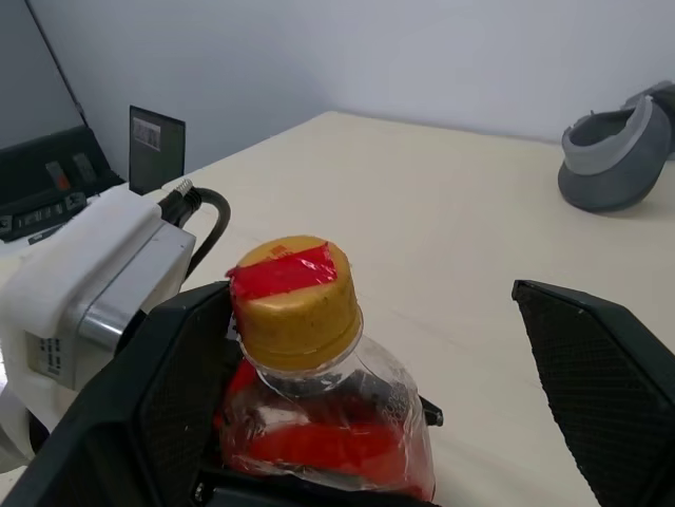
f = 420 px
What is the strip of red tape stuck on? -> The strip of red tape is stuck on top of the bottle's yellow cap.
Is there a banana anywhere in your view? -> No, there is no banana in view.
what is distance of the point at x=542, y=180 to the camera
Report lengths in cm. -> 47.7 cm
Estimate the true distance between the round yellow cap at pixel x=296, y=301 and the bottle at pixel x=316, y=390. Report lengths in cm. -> 3.3 cm
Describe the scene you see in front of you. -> A clear plastic bottle with a yellow cap and red material on it sits close to the camera, near black gripper fingers. Behind it is a cream-colored tabletop against a pale wall, with a rounded grey object toward the back right. On the left are a white and silver device with a black cable and some dark equipment.
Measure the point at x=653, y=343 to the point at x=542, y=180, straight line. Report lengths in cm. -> 46.3 cm
